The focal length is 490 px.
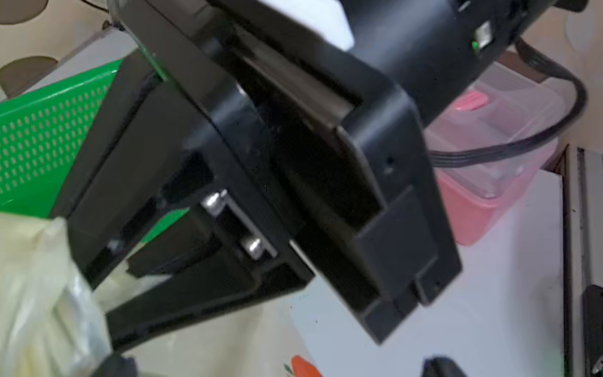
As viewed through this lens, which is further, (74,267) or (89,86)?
(89,86)

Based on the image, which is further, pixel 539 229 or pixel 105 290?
pixel 539 229

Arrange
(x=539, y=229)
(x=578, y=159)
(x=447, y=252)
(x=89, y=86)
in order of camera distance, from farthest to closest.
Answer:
(x=578, y=159)
(x=539, y=229)
(x=89, y=86)
(x=447, y=252)

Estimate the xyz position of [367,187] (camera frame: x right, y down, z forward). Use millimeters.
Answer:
(13, -1, 99)

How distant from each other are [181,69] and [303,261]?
0.06 m

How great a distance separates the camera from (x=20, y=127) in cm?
49.3

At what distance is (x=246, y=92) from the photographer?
0.359ft

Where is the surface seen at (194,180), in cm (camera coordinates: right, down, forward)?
(-2.4, -0.2, 10.7)

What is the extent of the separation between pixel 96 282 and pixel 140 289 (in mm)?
23

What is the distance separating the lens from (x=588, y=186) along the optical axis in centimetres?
61.1

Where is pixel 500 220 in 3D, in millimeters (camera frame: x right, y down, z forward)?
(222, 29, 566)

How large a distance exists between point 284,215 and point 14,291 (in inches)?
2.39

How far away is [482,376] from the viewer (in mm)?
454

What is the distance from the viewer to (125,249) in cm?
11.2

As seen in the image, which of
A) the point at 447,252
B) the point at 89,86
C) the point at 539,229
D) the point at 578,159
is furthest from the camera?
the point at 578,159

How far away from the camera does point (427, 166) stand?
0.10 metres

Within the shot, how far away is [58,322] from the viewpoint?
0.10 m

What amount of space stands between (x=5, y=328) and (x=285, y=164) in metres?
0.06

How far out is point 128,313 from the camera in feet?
0.45

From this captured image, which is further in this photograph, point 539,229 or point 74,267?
point 539,229

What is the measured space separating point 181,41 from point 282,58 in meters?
0.03

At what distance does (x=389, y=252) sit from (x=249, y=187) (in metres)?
0.03

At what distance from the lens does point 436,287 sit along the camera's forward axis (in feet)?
0.42
